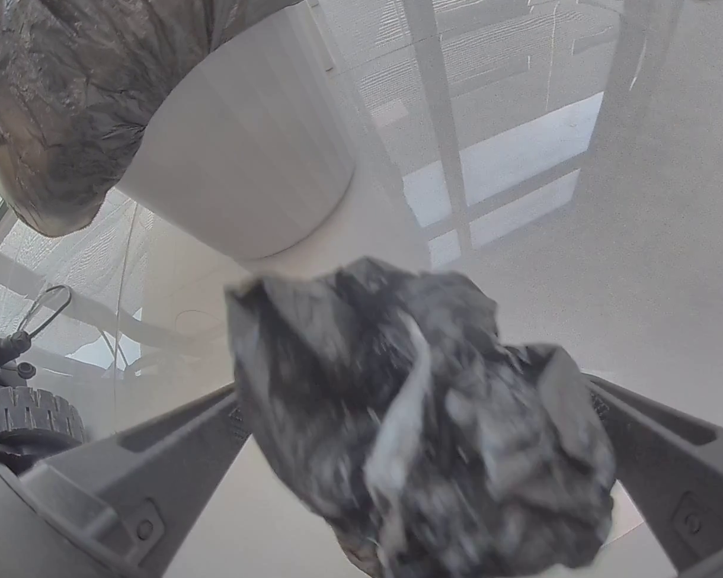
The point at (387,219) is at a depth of 242 millimeters.
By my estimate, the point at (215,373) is 255 millimeters from the camera.
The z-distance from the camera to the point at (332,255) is 250 millimeters.
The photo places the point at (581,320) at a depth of 162 millimeters.
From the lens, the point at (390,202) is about 247 millimeters away.
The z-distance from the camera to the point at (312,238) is 260 millimeters.
